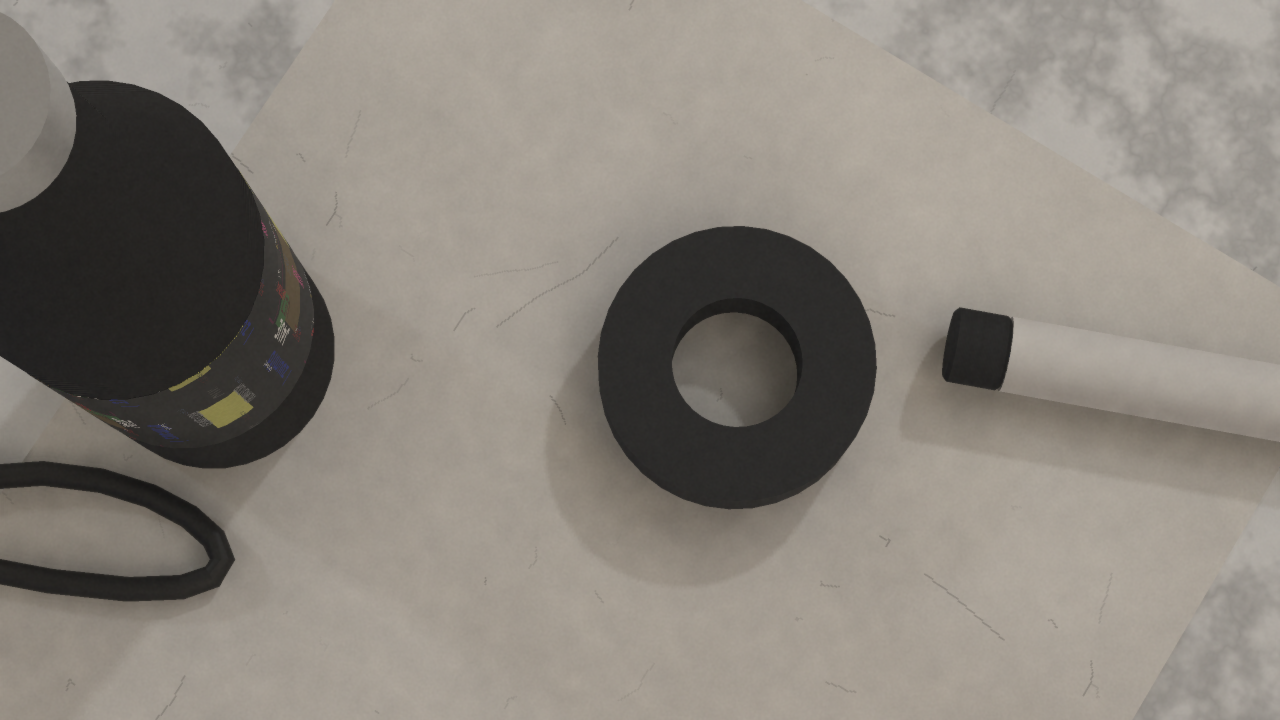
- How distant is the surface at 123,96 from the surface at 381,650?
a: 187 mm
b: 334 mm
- a
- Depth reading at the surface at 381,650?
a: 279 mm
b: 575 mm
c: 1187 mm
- b
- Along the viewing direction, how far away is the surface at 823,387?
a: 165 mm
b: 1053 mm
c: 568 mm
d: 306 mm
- c
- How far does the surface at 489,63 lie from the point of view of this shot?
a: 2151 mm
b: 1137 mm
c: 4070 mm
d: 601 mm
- d
